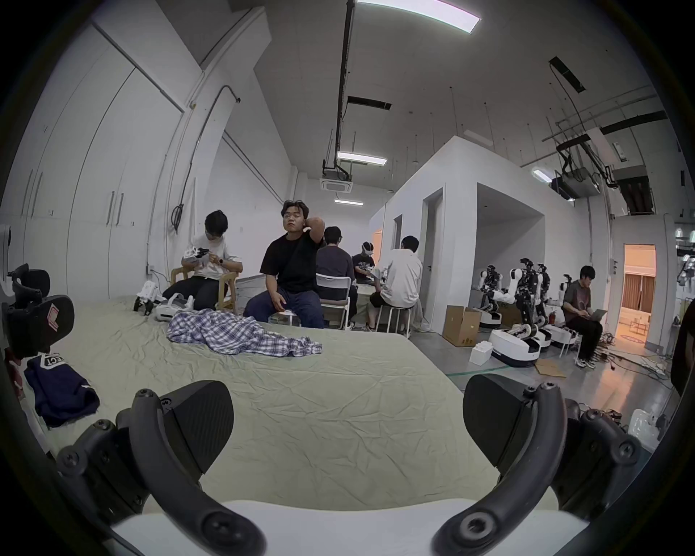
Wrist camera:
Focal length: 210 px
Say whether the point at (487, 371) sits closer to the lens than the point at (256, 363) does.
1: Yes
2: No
2
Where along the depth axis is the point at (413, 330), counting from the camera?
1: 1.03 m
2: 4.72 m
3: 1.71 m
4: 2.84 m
4
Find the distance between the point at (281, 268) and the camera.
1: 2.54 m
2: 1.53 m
2
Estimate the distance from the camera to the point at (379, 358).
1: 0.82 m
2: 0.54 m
1
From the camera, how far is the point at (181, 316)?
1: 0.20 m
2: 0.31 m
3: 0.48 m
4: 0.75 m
4
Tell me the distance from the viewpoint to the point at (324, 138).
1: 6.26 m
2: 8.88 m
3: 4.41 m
1
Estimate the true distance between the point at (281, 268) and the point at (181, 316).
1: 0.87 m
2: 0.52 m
1
